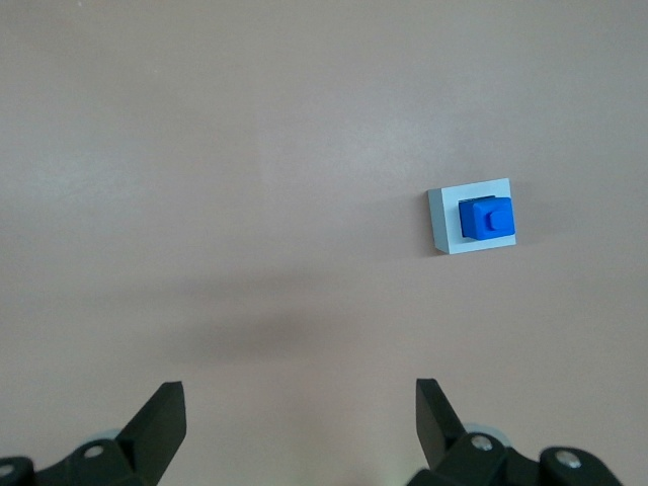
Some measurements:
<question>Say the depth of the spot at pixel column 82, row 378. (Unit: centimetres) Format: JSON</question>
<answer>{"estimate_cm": 64.2}</answer>
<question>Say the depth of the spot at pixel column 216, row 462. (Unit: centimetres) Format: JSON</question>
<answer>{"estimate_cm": 65.5}</answer>
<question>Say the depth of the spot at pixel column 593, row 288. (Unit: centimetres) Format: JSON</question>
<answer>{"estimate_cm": 60.8}</answer>
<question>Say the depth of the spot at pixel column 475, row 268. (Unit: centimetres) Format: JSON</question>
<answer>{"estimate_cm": 60.9}</answer>
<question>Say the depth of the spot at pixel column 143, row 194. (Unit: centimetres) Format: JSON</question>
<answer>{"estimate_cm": 60.5}</answer>
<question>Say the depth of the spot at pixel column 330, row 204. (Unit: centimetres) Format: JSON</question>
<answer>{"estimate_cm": 60.2}</answer>
